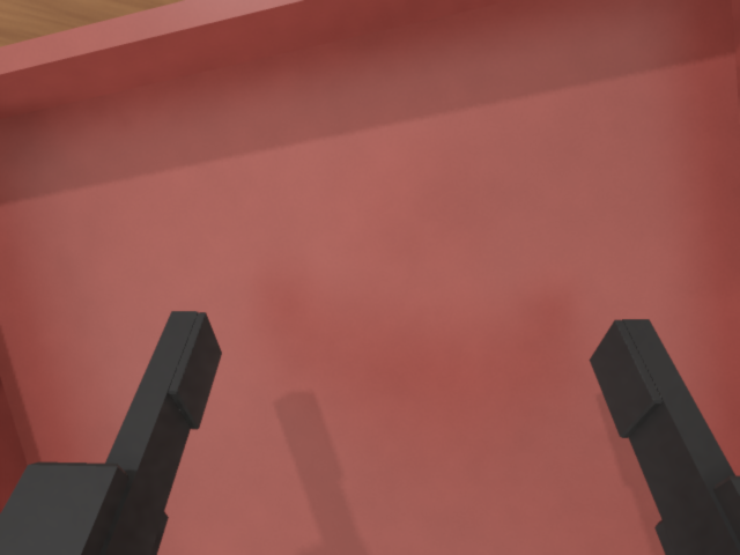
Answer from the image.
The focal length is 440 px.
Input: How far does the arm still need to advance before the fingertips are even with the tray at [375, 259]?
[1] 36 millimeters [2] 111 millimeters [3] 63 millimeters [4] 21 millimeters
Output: 1
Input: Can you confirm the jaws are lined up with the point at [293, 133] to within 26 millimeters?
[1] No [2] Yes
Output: 1
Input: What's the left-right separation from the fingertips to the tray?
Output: Left: 9 millimeters
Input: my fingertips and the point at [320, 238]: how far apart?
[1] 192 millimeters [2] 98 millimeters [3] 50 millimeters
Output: 3
